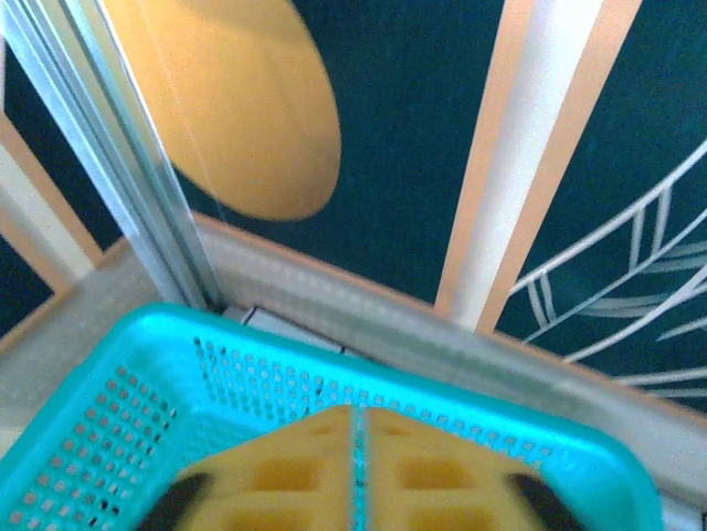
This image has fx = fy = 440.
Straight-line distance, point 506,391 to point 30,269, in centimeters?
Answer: 35.3
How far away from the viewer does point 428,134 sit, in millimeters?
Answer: 205
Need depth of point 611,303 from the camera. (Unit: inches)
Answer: 8.8
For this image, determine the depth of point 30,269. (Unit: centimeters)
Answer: 29.8
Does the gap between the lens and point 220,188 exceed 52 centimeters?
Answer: Nope.
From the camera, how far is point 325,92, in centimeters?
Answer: 21.5
